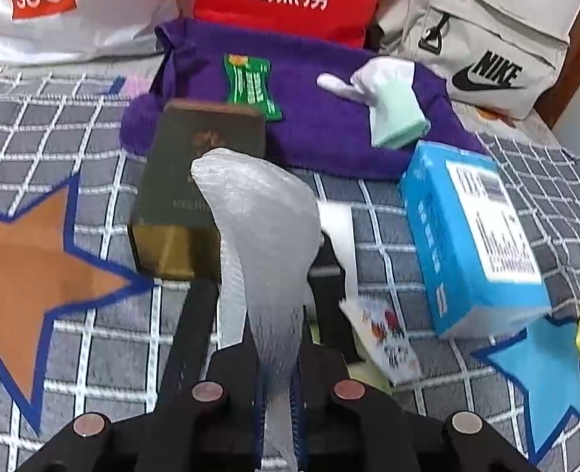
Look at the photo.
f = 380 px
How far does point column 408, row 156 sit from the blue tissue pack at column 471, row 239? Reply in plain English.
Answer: Going straight from the blue tissue pack at column 471, row 239 to point column 408, row 156 covers 110 millimetres.
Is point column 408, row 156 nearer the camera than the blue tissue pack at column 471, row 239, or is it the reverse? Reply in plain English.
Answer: Of point column 408, row 156 and the blue tissue pack at column 471, row 239, the shallower in depth is the blue tissue pack at column 471, row 239.
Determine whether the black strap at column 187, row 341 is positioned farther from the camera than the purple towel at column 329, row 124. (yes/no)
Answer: No.
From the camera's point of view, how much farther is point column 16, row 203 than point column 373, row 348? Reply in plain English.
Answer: Measured from the camera, point column 16, row 203 sits behind point column 373, row 348 by 36 millimetres.
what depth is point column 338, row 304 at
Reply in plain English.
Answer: Judging by eye, point column 338, row 304 is 230 millimetres from the camera.
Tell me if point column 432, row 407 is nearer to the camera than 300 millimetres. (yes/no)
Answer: Yes.
